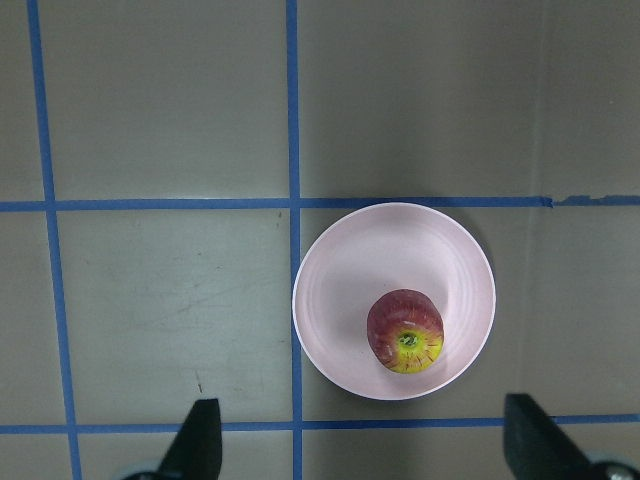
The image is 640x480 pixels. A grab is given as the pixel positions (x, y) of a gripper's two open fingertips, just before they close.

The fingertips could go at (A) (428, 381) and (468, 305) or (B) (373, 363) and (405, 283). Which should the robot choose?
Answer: B

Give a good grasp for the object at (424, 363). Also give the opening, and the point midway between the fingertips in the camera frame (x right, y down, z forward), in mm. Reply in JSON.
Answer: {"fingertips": [[362, 349], [445, 306]], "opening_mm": 90, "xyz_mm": [76, 85, 444]}

